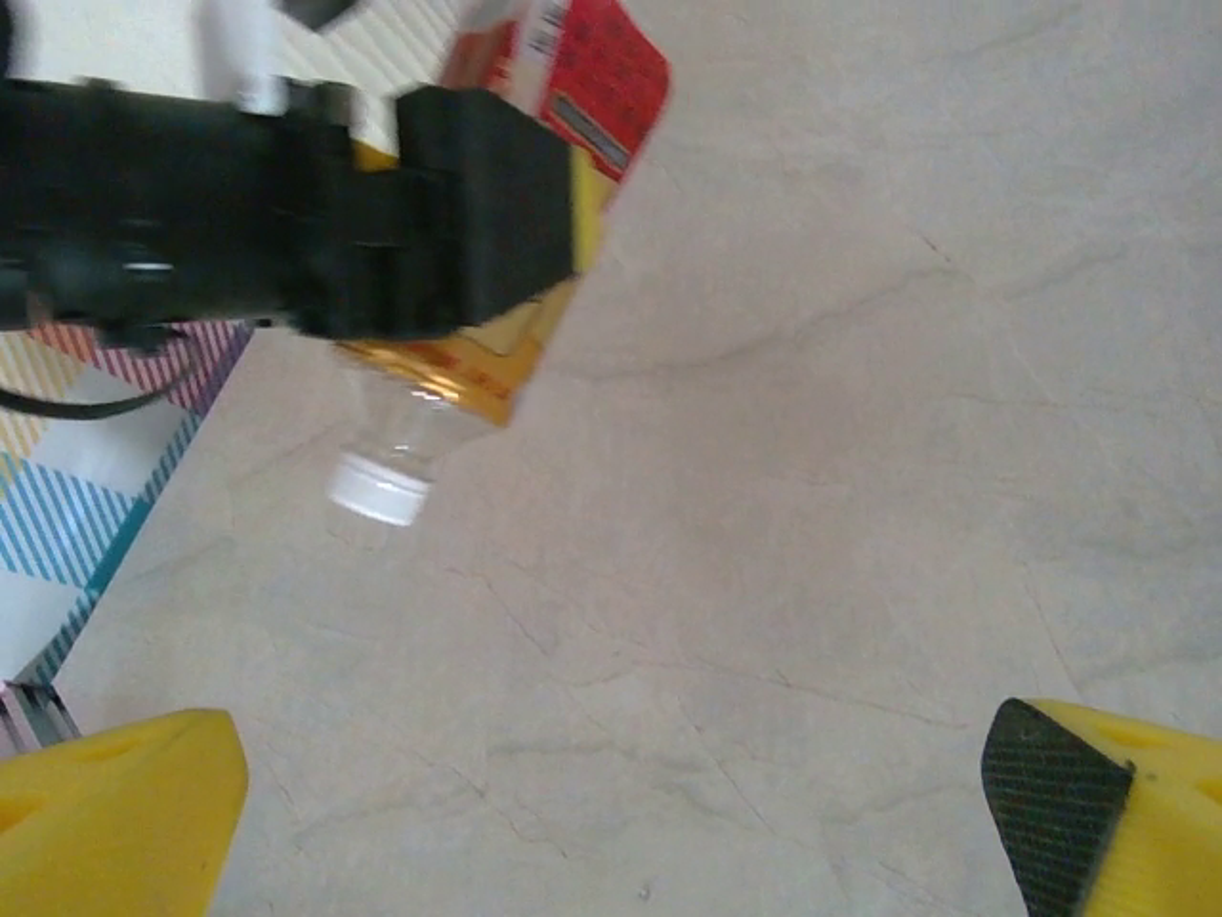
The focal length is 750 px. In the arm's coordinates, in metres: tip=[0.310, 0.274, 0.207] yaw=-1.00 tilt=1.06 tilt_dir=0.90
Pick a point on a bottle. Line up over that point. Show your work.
Bottle: at (569, 62)
Spot straight below the gripper: (916, 822)
Error right in the image ≈ -0.032 m
Error up in the image ≈ 0.207 m
Image right, in the arm's axes = (cos(yaw), sin(yaw)) = (cos(-1.00), sin(-1.00)) = (0.540, -0.841)
Image up, in the arm's axes = (-sin(yaw), cos(yaw)) = (0.841, 0.540)
Move = error right · image right + error up · image up = -0.032 · (0.540, -0.841) + 0.207 · (0.841, 0.540) = (0.157, 0.139) m
Target = tip + move = (0.310, 0.274) + (0.157, 0.139) = (0.467, 0.413) m
Length of the move = √(0.157² + 0.139²) = 0.210 m
Lined up before moving (within 0.02 m)? 0.210 ≥ 0.02, so no
